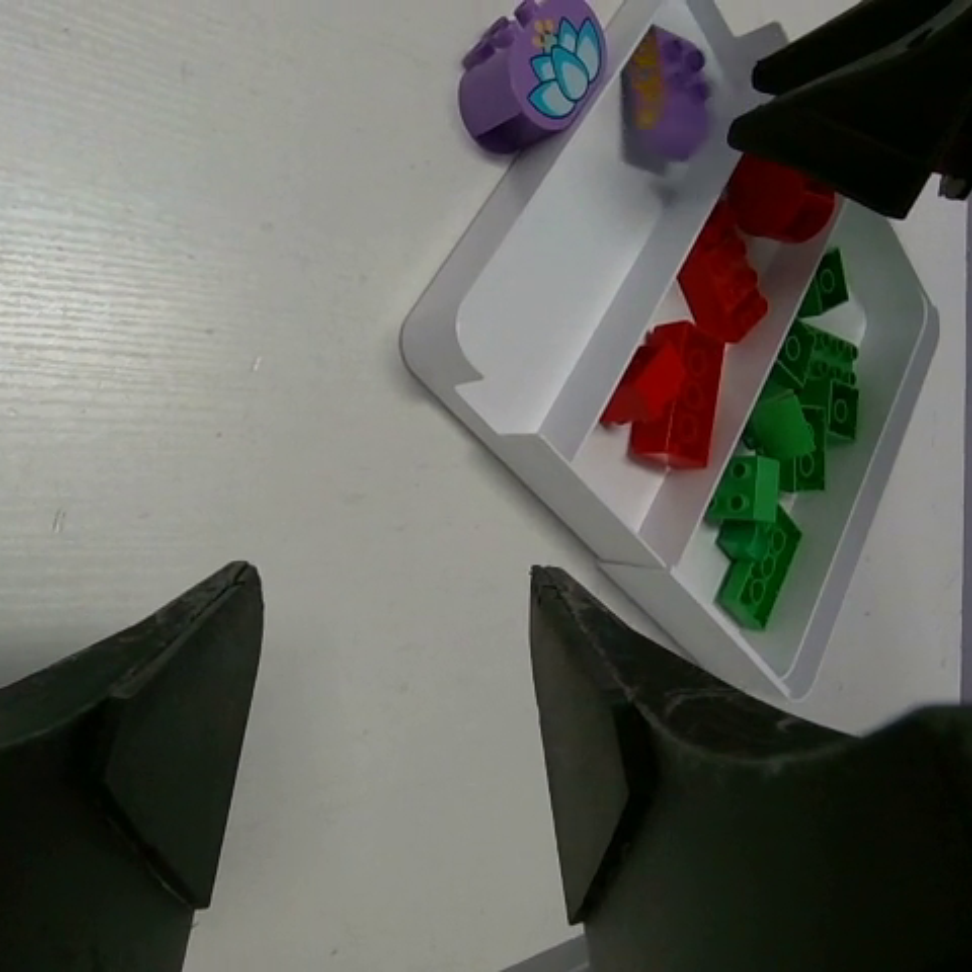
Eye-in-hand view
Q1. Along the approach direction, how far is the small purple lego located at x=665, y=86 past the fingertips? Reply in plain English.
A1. About 293 mm along the axis.

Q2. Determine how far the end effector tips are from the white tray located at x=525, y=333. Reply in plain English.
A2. roughly 218 mm

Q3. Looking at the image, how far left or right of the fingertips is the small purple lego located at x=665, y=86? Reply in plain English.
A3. 115 mm to the right or so.

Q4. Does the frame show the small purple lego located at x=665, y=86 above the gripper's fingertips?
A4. Yes.

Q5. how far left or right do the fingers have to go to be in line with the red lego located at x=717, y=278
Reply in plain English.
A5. 148 mm to the right, roughly.

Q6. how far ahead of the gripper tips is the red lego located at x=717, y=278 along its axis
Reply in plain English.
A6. That'd be 247 mm.

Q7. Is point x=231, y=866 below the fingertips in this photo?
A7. Yes.

